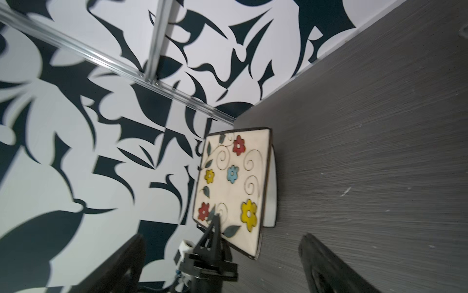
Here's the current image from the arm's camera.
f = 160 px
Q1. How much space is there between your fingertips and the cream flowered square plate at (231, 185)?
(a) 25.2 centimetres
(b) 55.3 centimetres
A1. a

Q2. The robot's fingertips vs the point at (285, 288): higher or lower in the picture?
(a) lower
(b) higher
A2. b

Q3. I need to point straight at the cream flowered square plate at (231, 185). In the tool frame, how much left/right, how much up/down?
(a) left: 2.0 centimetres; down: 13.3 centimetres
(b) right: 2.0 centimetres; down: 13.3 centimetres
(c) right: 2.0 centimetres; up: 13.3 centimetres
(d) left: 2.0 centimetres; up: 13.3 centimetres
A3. b

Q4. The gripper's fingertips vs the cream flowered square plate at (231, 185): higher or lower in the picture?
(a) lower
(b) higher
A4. a

